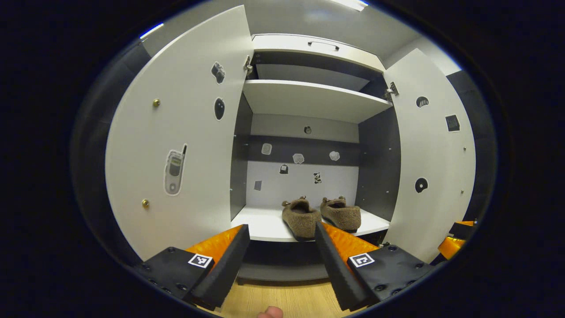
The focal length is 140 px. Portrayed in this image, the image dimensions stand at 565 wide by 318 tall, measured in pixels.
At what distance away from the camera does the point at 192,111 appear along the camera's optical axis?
0.159 metres

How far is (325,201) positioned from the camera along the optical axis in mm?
434

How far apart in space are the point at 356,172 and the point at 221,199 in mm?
577

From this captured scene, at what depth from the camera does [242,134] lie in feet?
1.622

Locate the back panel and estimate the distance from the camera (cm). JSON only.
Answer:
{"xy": [304, 176], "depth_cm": 59.7}

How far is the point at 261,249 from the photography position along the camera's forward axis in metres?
0.519

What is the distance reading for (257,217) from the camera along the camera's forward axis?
454 mm

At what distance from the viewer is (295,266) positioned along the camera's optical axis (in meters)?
0.405

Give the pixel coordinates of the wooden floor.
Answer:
(282, 300)

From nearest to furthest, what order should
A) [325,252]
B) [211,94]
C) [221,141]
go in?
[325,252]
[211,94]
[221,141]

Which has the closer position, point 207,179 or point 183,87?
point 183,87

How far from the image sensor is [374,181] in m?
0.474

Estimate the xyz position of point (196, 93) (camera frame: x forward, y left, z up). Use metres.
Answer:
(0.155, 0.125, 0.113)

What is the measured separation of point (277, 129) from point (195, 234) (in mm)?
550

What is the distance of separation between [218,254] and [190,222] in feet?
0.370

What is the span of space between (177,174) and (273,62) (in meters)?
0.614

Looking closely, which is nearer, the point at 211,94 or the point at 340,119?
the point at 211,94

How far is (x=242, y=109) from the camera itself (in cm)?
45.4

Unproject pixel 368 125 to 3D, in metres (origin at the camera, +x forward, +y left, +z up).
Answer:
(0.522, -0.381, 0.181)
